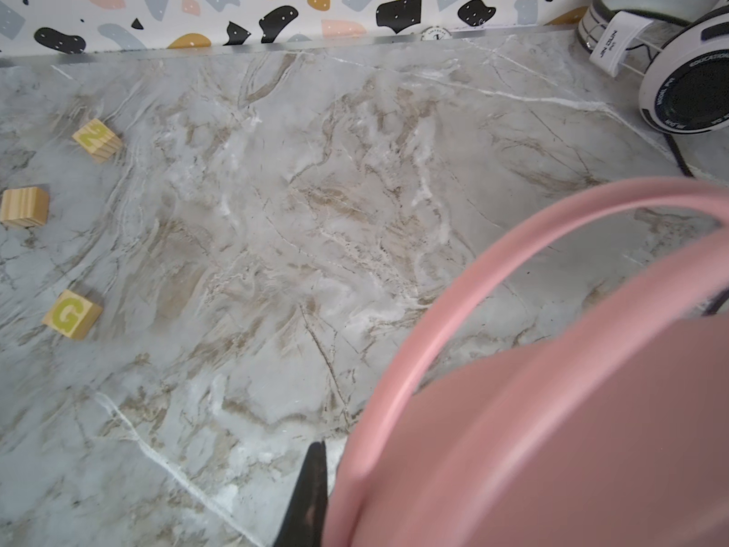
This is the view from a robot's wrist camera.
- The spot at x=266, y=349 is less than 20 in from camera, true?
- yes
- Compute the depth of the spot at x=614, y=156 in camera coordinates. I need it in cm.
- The spot at x=614, y=156 sits about 36.2 cm away.
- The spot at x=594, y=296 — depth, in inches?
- The depth is 12.1 in.
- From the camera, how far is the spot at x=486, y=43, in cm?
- It's 39.7 cm away.
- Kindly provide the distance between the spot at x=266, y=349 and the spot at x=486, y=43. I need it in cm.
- roughly 42.0 cm
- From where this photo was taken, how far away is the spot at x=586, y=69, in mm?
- The camera is 399 mm from the spot at x=586, y=69.
